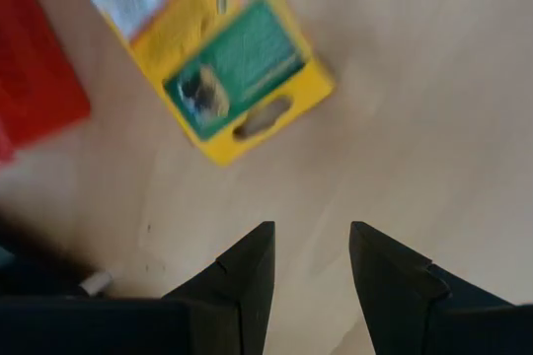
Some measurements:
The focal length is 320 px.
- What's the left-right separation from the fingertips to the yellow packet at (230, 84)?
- Left 3.3cm.
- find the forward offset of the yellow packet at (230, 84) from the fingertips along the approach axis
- About 4.8cm.
